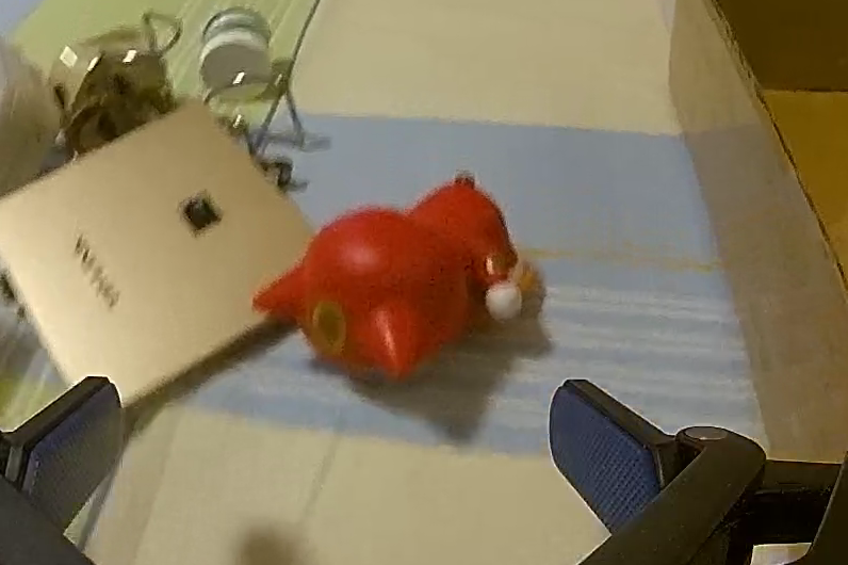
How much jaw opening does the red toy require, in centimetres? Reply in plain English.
The red toy: about 4.3 cm.
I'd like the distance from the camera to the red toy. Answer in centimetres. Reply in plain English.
I'd estimate 19.1 cm.
